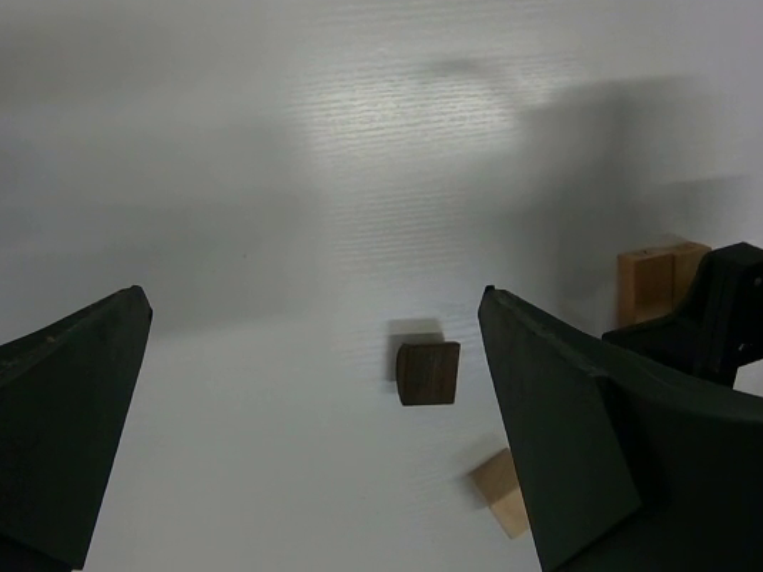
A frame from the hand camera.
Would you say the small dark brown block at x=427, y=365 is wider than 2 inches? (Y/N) N.
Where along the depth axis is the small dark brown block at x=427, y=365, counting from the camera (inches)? 11.6 inches, roughly.
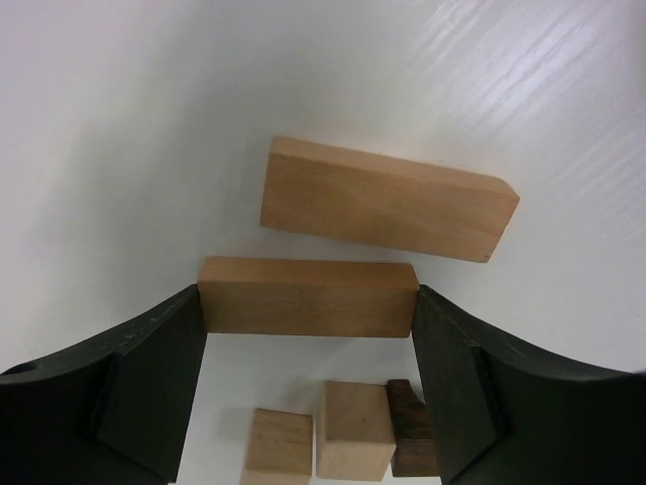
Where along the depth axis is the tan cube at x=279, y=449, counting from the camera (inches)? 7.0 inches, roughly.
